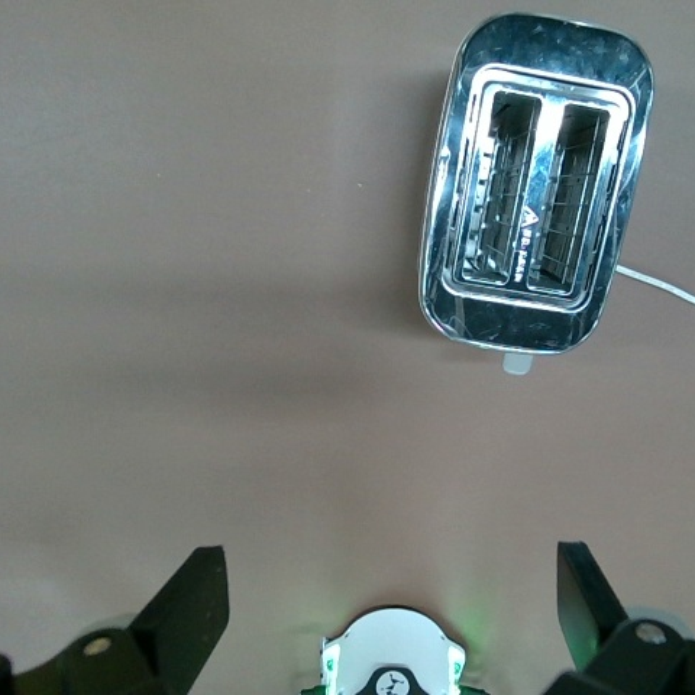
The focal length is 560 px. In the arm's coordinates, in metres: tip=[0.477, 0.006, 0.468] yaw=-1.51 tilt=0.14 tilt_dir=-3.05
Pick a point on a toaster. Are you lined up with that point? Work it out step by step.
Toaster: at (535, 180)
Where the gripper would land: (413, 296)
Error right in the picture: about 0.095 m
Error up in the picture: about 0.115 m
Picture right, in the arm's axes = (cos(yaw), sin(yaw)) = (cos(-1.51), sin(-1.51)) = (0.061, -0.998)
Picture up, in the arm's axes = (-sin(yaw), cos(yaw)) = (0.998, 0.061)
Move = error right * picture right + error up * picture up = 0.095 * (0.061, -0.998) + 0.115 * (0.998, 0.061) = (0.121, -0.088) m
Target = tip + move = (0.477, 0.006) + (0.121, -0.088) = (0.598, -0.082) m
Distance to move = sqrt(0.121^2 + (-0.088)^2) = 0.150 m
Lined up (within 0.02 m)? 0.150 >= 0.02, so no
